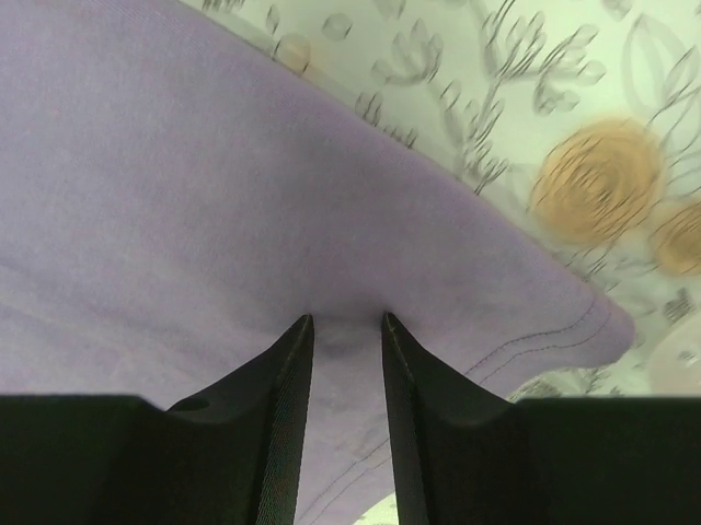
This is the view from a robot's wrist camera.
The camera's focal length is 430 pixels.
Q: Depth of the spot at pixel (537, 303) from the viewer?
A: Roughly 14.5 centimetres from the viewpoint.
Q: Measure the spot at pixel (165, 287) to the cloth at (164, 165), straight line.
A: 4.1 centimetres or so.
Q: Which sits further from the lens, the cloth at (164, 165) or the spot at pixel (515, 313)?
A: The spot at pixel (515, 313) is the more distant one.
